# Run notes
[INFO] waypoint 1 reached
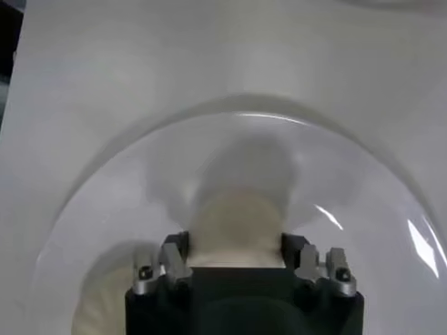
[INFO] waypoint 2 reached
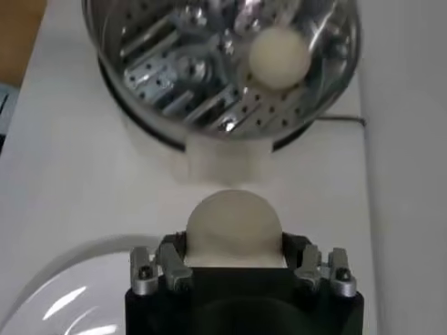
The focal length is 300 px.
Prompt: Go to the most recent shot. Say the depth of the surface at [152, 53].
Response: The surface at [152, 53] is at a depth of 0.357m.

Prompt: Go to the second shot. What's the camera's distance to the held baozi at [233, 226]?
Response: The estimated depth of the held baozi at [233, 226] from the camera is 0.211m.

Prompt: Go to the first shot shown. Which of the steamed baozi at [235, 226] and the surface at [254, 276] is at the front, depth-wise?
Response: Of the steamed baozi at [235, 226] and the surface at [254, 276], the one in front from the camera's view is the surface at [254, 276].

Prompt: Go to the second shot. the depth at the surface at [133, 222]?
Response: Relative to the camera, the surface at [133, 222] sits at a depth of 0.440m.

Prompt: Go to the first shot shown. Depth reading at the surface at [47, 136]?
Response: The photo places the surface at [47, 136] at a depth of 0.249m.

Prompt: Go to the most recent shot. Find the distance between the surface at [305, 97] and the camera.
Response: Along the camera's viewing axis, the surface at [305, 97] is 0.380m out.

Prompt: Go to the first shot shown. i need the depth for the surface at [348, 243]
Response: The camera sees the surface at [348, 243] at a depth of 0.239m.

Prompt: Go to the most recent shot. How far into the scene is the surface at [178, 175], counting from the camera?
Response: From where the picture was taken, the surface at [178, 175] is about 0.473m away.

